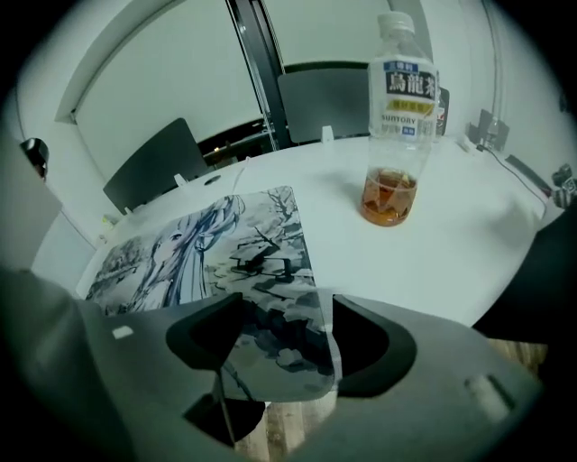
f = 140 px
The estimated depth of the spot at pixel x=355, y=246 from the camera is 0.140 m.
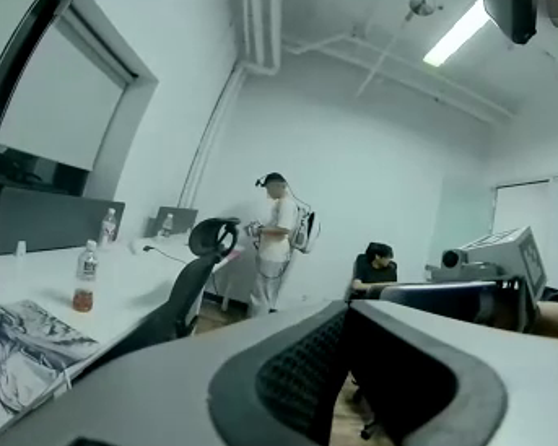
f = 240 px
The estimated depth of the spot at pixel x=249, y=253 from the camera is 2.831 m.
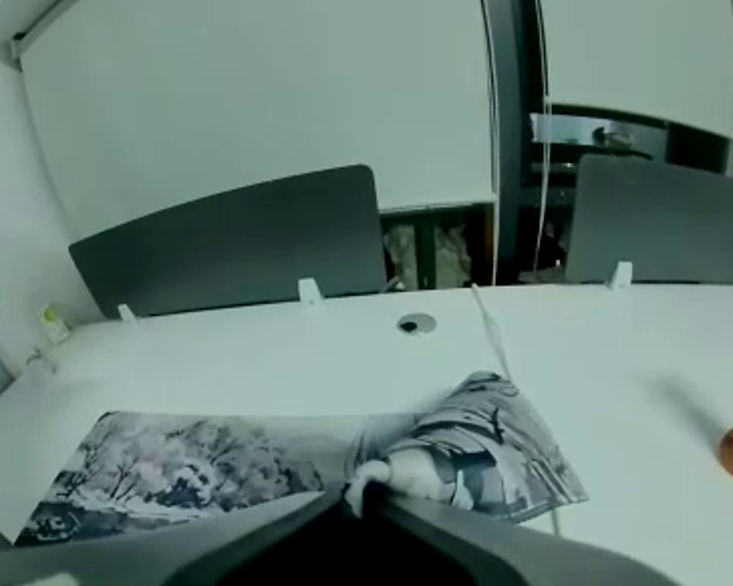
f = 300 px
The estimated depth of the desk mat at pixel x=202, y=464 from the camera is 0.299 m.
